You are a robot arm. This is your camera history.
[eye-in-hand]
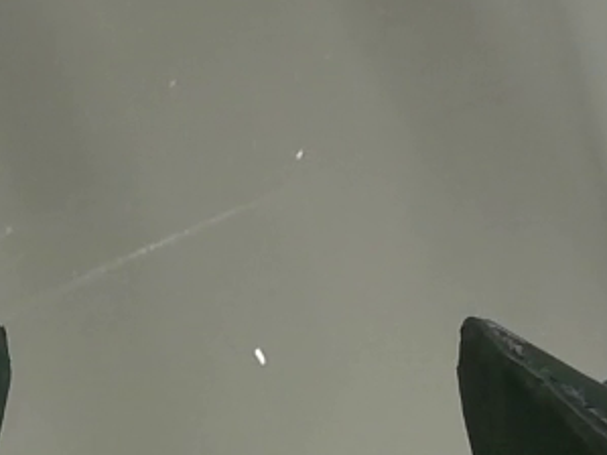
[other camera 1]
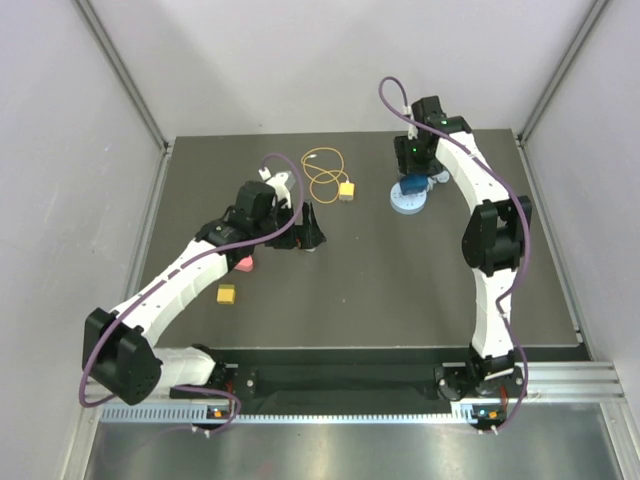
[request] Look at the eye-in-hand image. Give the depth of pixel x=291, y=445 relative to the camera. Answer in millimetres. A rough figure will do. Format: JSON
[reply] {"estimate_mm": 360}
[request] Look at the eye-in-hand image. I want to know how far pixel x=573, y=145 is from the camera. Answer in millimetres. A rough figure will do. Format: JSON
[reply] {"estimate_mm": 445}
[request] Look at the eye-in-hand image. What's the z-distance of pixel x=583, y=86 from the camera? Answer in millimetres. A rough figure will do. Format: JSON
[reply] {"estimate_mm": 447}
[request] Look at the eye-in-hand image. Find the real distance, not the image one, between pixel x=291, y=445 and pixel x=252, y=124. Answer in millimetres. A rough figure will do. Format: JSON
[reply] {"estimate_mm": 145}
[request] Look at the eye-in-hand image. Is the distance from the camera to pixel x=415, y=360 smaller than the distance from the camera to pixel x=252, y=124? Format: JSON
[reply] {"estimate": false}
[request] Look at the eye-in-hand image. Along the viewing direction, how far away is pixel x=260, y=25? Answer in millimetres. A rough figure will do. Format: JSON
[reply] {"estimate_mm": 337}
